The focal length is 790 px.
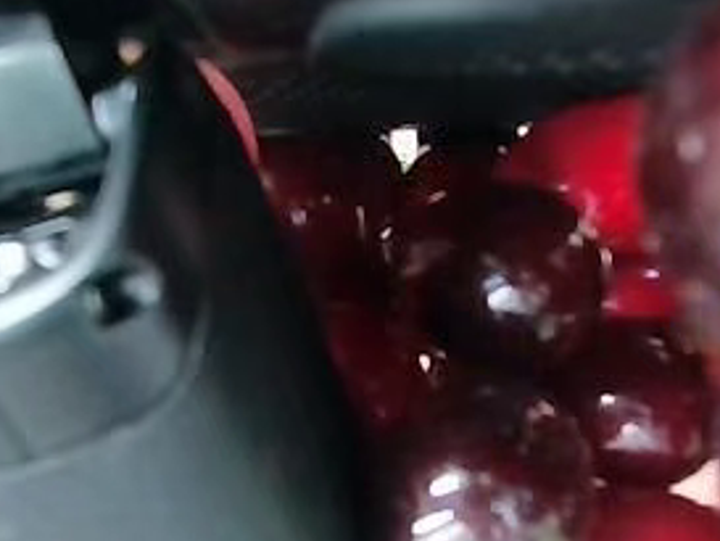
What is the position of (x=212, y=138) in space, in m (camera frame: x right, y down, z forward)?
(-0.011, -0.010, 0.060)

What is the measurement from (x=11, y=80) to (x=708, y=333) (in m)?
0.051

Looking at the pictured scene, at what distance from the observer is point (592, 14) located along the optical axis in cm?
6.1

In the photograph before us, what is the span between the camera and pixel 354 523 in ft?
0.242

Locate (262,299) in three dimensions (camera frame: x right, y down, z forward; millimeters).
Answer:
(-8, 2, 62)

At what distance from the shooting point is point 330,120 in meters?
0.098

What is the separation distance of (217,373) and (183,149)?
16 millimetres

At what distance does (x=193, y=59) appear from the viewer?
6.4 cm

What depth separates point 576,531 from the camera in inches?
2.88

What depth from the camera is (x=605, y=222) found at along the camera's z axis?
9.0cm

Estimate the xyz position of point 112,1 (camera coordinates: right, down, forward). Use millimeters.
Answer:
(-17, -18, 56)

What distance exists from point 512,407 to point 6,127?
0.049m

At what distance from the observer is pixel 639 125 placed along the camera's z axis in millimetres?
62

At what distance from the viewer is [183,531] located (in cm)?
6.0

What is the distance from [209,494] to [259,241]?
0.020m

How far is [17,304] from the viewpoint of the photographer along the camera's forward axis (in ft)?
0.165

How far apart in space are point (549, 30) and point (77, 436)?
0.154 ft

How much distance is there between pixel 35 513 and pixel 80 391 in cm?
1.2
